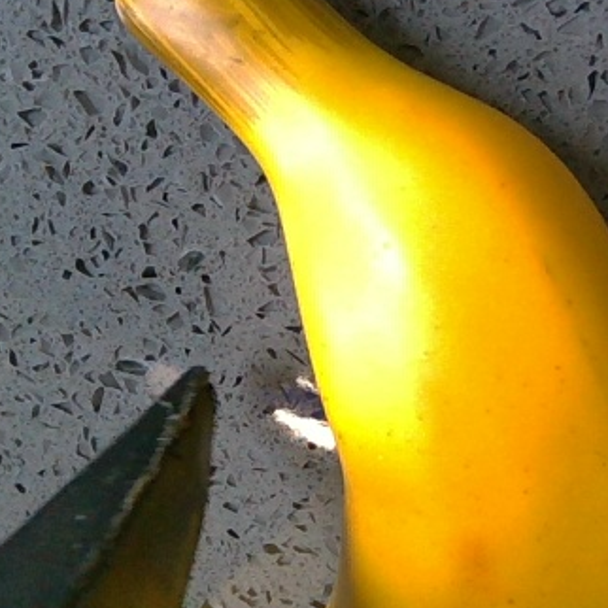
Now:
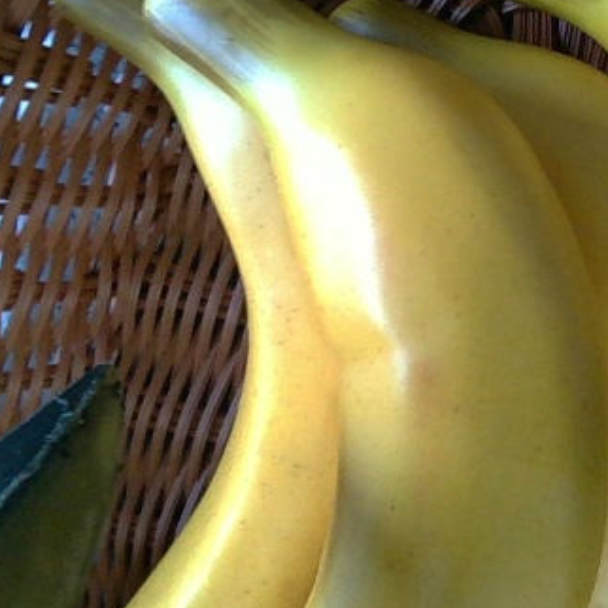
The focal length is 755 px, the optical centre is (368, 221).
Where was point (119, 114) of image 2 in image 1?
out of view
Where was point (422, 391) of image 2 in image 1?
moved
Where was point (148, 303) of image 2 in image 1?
out of view
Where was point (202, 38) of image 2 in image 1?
moved
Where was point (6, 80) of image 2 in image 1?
out of view
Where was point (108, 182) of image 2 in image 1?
out of view
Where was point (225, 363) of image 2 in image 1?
out of view
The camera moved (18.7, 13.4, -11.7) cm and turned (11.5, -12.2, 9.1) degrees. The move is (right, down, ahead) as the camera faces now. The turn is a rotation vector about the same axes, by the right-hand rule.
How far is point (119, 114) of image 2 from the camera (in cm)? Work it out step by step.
In image 1: out of view, so can't triangulate
Estimated depth ≈ 16.2 cm
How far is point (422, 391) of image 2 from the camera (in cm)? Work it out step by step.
In image 1: it moved, so can't triangulate
Estimated depth ≈ 8.8 cm
